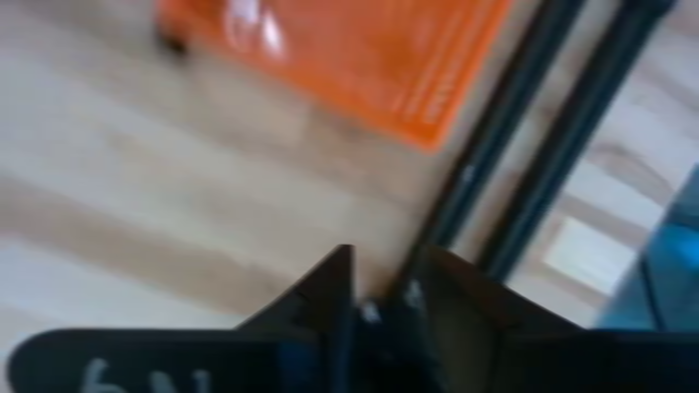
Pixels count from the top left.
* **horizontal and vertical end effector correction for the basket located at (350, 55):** Left 15 millimeters and up 62 millimeters.
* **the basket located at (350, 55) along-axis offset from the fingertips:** 152 millimeters.
